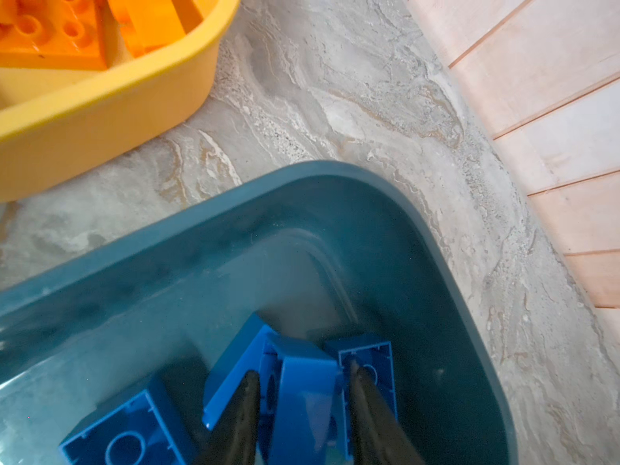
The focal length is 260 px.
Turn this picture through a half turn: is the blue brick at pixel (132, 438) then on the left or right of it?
right
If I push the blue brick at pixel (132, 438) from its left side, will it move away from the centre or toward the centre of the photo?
toward the centre
